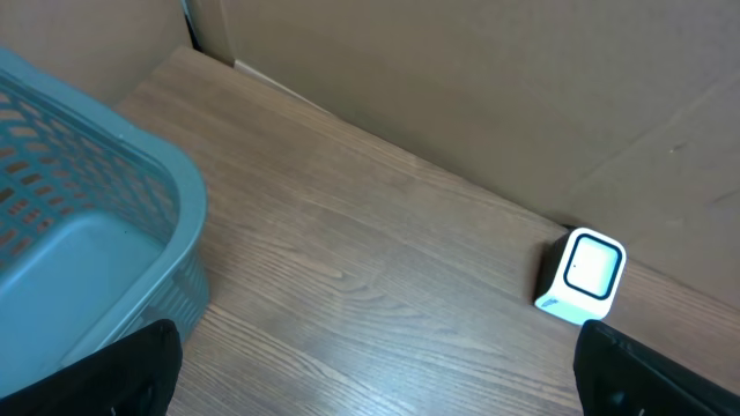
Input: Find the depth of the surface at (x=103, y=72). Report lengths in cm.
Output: about 59.4 cm
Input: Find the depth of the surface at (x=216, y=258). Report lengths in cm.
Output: about 53.6 cm
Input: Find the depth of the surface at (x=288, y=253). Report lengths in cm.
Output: about 55.6 cm
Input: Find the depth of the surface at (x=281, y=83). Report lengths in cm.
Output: about 71.2 cm
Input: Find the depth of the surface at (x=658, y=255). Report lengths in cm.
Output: about 62.3 cm
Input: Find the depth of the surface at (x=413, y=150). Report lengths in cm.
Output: about 68.7 cm
